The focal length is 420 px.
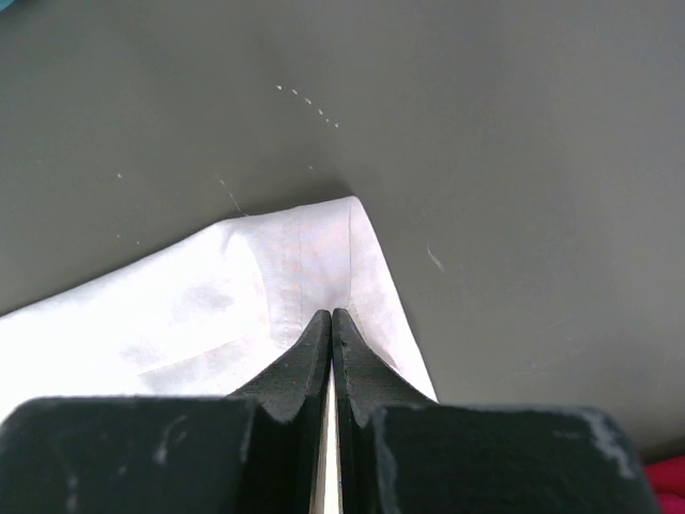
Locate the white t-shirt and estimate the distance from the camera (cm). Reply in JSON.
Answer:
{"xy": [257, 311], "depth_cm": 17.8}

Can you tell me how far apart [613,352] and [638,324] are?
15mm

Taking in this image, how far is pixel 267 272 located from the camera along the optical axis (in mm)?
172

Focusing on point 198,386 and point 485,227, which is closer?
point 485,227

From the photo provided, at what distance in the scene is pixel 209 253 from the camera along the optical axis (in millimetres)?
175

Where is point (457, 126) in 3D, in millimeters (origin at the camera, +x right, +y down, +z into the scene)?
(43, -50, 158)

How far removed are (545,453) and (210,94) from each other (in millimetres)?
164

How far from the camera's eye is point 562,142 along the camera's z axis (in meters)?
0.16

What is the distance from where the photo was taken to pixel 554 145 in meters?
0.16

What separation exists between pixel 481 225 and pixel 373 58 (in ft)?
0.25

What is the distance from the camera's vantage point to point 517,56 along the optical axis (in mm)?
150

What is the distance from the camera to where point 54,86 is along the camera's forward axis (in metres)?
0.16

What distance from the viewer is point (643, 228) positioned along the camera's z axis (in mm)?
163

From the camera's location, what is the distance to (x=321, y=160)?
164mm

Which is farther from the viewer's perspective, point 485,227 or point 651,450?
point 651,450

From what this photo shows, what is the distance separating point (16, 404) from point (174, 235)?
4.76 inches

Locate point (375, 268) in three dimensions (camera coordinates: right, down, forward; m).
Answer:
(0.013, 0.003, 0.171)
